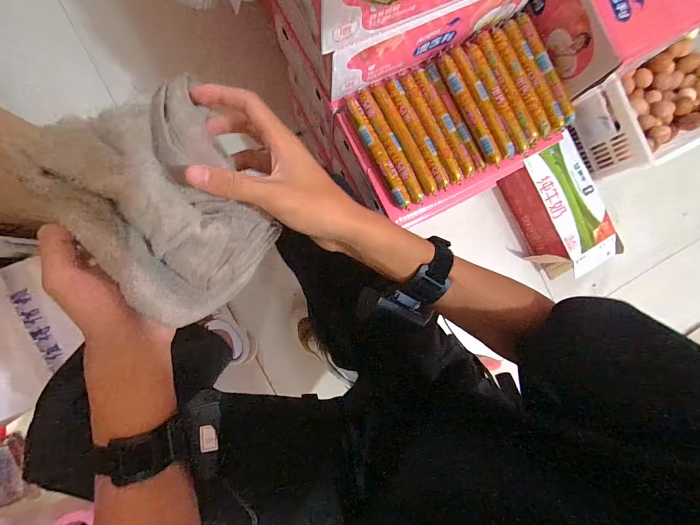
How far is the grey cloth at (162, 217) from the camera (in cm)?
25.9
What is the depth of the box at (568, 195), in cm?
91.8
